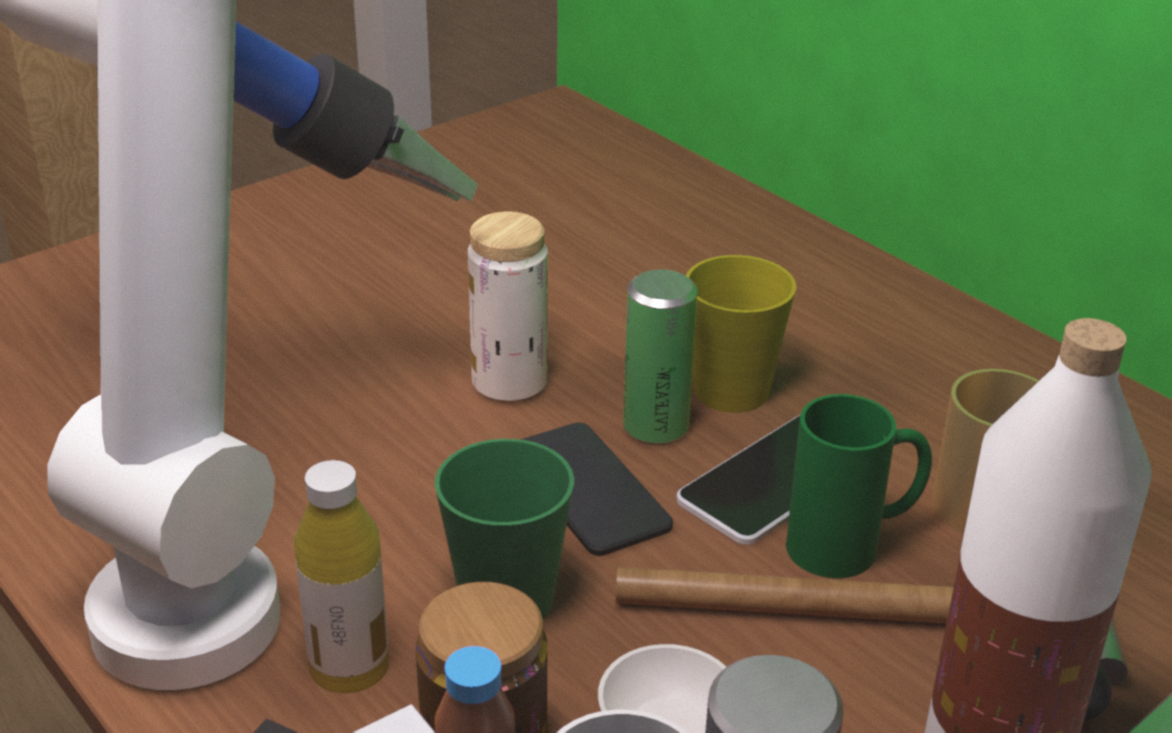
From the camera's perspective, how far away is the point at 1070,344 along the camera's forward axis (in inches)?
30.31

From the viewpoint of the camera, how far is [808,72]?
1.47 meters

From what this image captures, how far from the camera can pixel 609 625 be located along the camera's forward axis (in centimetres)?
103.9

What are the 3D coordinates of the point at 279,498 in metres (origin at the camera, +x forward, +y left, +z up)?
(1.146, 0.230, -0.099)

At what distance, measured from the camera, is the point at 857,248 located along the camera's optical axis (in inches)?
57.99

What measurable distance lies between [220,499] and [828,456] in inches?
15.66

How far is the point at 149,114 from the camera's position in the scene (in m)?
0.83

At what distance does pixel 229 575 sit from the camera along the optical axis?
3.276 ft

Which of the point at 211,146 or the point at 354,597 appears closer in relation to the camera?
the point at 211,146

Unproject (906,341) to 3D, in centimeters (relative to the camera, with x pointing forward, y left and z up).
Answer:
(133.8, -28.0, 2.2)

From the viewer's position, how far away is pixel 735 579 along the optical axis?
104.1cm

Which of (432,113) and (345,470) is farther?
(432,113)

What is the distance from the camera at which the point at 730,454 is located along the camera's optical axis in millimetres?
1199

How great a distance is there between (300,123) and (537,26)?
2994mm

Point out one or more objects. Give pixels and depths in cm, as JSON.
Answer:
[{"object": "mug", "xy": [846, 484], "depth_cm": 103.3}, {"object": "bottle", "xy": [1044, 549], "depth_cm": 80.0}]

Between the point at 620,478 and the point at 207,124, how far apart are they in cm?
45.1

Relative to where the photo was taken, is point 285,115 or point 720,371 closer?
point 285,115

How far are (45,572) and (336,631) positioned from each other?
0.842 feet
